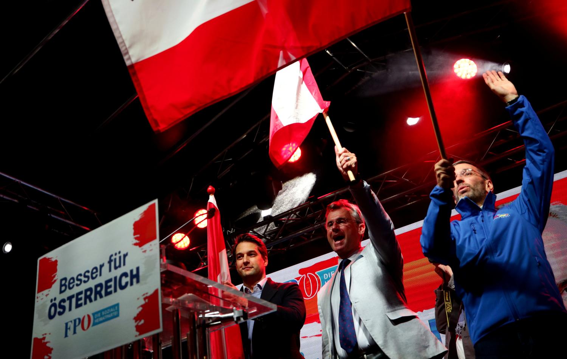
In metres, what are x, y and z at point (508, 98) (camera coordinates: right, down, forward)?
(1.34, -0.48, 2.82)

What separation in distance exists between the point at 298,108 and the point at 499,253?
5.48 ft

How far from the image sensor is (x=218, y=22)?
9.62 ft

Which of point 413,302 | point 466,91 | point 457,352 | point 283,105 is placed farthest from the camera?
point 466,91

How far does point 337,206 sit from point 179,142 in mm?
5030

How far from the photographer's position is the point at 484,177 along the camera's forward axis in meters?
3.02

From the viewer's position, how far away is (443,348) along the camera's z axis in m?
2.63

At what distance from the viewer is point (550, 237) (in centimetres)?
460

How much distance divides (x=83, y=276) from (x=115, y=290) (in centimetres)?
27

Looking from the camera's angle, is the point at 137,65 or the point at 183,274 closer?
the point at 183,274

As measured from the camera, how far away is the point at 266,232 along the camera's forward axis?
7395 mm

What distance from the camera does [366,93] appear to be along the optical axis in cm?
696

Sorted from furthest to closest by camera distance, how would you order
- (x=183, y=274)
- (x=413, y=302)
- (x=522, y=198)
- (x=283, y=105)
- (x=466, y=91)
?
(x=466, y=91)
(x=413, y=302)
(x=283, y=105)
(x=522, y=198)
(x=183, y=274)

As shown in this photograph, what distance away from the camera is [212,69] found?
2.92 metres

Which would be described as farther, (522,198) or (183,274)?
(522,198)

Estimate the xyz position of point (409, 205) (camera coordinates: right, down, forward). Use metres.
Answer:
(1.74, 0.36, 6.53)

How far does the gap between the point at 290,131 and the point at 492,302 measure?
175 cm

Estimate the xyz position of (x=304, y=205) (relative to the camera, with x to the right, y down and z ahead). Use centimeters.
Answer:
(31, 37, 684)

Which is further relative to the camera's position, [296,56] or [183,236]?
[183,236]

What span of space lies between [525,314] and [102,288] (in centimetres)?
190

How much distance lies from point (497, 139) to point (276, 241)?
11.0 ft

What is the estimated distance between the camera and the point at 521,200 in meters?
2.66

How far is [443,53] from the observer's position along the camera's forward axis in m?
6.27
